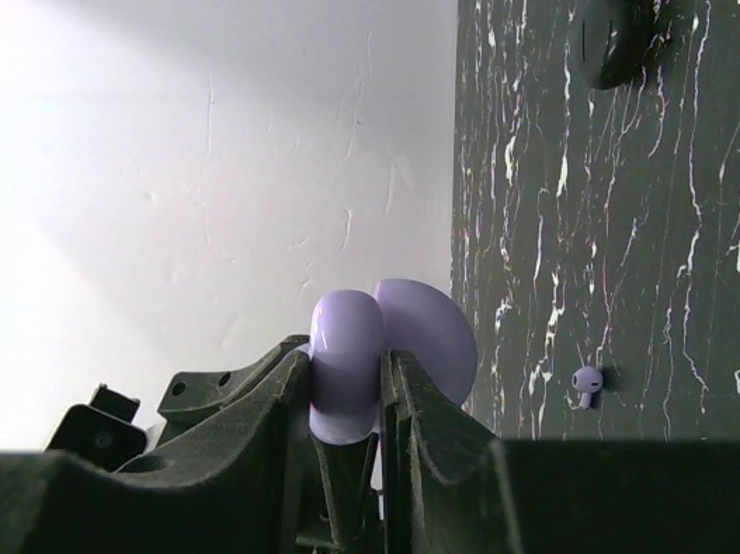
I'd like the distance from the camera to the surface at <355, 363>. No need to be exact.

14 cm

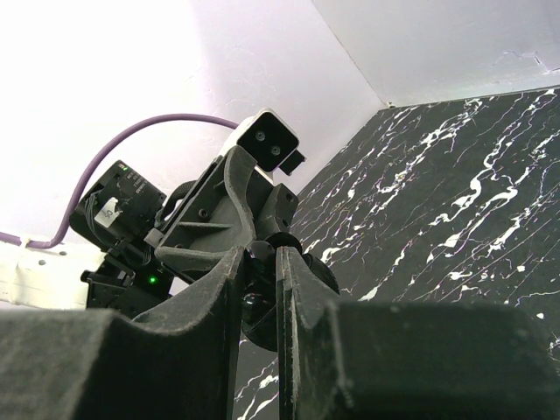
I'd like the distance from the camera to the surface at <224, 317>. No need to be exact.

7 cm

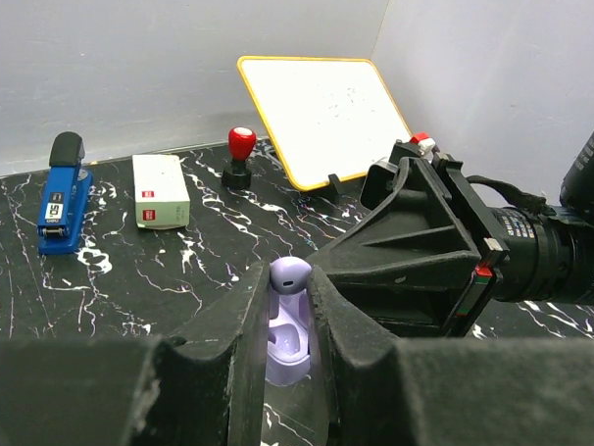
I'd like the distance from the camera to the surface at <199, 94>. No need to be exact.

59 cm

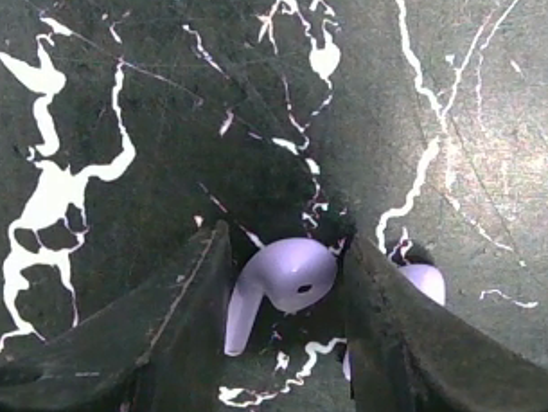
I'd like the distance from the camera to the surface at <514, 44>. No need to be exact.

13 cm

